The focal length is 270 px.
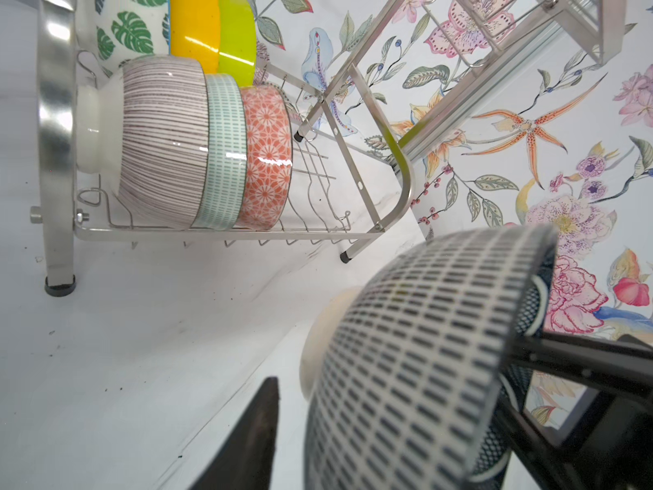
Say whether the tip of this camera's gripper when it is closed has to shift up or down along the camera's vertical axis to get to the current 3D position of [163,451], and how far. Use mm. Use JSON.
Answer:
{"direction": "down", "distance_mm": 86}

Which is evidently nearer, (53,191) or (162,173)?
(53,191)

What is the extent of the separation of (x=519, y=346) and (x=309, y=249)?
0.291 m

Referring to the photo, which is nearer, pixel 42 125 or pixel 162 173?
pixel 42 125

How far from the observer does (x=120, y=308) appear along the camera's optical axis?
0.719 feet

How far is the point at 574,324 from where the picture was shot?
49.1 cm

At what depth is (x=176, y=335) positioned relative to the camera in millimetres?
235

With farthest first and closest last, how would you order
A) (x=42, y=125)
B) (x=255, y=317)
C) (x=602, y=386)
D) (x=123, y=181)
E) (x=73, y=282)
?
1. (x=255, y=317)
2. (x=73, y=282)
3. (x=123, y=181)
4. (x=42, y=125)
5. (x=602, y=386)

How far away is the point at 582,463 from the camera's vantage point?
10.2cm

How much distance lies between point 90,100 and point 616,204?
696mm

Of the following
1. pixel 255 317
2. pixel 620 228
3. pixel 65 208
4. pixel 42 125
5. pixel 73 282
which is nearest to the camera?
pixel 42 125

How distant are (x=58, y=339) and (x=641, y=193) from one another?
0.751m

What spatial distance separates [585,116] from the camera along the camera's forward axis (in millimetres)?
493

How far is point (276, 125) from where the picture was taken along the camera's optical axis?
196 mm

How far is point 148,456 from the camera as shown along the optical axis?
19.1 centimetres

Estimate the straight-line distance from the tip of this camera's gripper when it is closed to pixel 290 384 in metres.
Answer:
0.201

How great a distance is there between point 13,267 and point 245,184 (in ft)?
0.547

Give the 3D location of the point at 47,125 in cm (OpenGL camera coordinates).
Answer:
(-11.8, 4.7, -11.7)

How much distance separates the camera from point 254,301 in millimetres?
293

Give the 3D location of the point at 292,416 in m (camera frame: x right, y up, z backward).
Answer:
(-0.032, -0.150, -0.263)

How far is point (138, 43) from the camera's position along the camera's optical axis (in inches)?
7.88

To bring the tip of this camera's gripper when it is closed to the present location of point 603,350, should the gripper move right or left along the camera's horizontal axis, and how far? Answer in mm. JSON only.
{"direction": "right", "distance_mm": 106}

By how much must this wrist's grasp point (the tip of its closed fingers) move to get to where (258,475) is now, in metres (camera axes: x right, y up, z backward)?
(-0.018, -0.006, 0.024)

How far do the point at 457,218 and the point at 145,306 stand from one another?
64.1 cm

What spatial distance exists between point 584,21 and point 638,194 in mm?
412

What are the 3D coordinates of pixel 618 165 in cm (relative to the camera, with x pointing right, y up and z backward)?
(50.0, 12.7, -45.9)

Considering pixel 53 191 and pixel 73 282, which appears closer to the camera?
pixel 53 191
